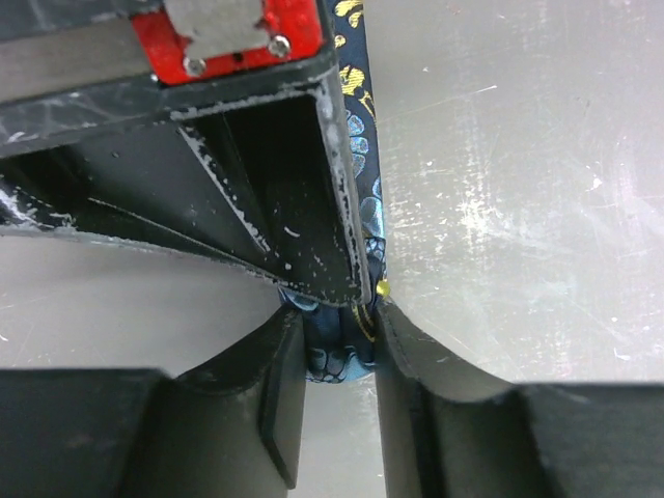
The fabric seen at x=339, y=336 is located 0.020 m from the end effector's fingertips.
